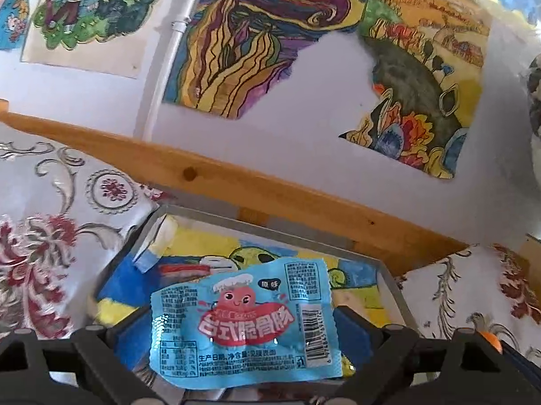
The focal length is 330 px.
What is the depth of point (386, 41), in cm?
44.8
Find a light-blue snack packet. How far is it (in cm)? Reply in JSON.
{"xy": [262, 322], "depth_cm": 14.4}
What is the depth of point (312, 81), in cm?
48.3
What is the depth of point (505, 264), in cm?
38.1
